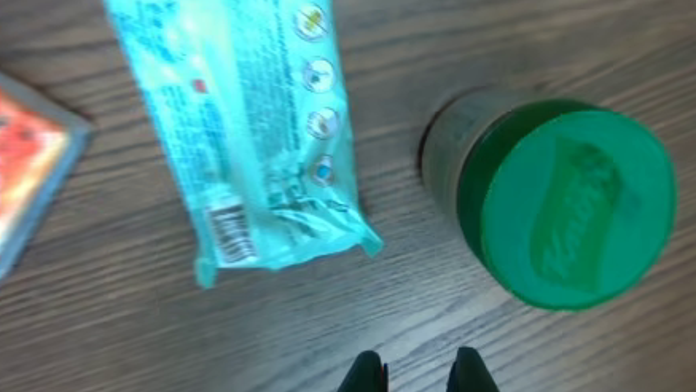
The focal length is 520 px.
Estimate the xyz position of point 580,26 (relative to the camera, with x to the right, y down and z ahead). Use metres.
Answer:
(0.102, -0.075, 0.216)

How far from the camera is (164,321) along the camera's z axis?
0.792ft

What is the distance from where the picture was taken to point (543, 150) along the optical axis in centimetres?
14.3

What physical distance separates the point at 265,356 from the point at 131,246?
0.256ft

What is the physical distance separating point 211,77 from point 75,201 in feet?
0.28

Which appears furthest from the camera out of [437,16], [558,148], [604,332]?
[604,332]

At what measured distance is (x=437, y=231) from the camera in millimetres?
239

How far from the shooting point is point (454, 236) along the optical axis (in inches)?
9.47

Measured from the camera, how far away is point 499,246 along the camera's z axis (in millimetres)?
152

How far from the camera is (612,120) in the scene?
14.3 cm

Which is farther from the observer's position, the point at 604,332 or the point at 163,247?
the point at 604,332

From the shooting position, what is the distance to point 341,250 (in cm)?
23.3

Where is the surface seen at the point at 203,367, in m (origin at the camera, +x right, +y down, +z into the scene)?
(-0.066, 0.080, 0.250)

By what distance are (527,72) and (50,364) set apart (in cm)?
24.7

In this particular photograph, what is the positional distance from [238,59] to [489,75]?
0.11m

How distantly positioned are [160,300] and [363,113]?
121 mm

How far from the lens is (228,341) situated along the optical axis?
247mm

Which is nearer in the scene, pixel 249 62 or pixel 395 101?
pixel 249 62

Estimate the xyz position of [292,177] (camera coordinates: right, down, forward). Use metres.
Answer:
(-0.021, -0.007, 0.204)

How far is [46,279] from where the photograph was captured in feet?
0.76

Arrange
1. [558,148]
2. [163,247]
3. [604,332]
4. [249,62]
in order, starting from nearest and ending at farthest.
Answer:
[558,148] → [249,62] → [163,247] → [604,332]

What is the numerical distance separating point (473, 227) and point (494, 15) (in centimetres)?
10.5

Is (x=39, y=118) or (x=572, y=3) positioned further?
(x=572, y=3)
